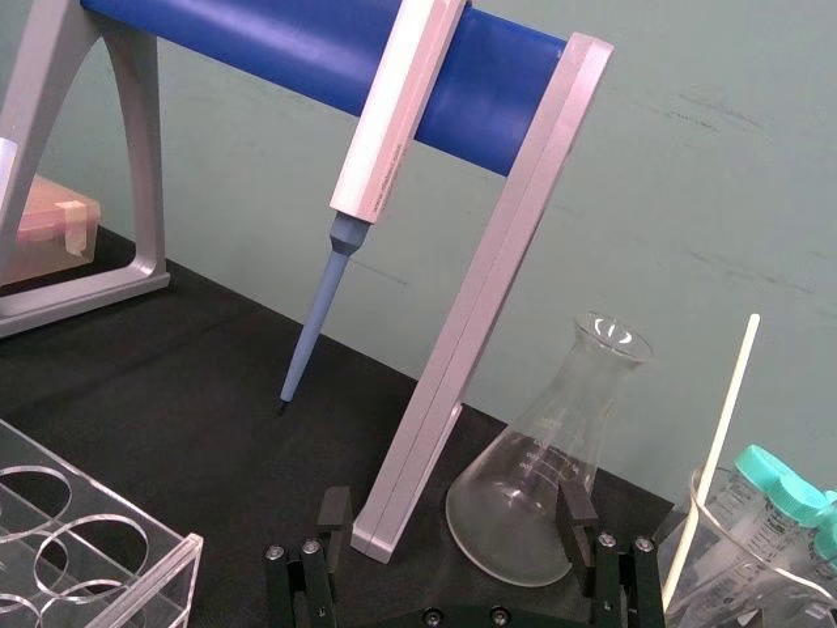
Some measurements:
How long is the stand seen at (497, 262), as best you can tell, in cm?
27.9 cm, roughly.
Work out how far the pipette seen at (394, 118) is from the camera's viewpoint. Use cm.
Somewhere near 22.6 cm.
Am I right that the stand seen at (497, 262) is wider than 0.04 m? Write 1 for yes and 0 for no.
0
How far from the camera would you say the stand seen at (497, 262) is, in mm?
245 mm, roughly.
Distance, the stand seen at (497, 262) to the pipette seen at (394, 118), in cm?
Around 8.0 cm, point to point.
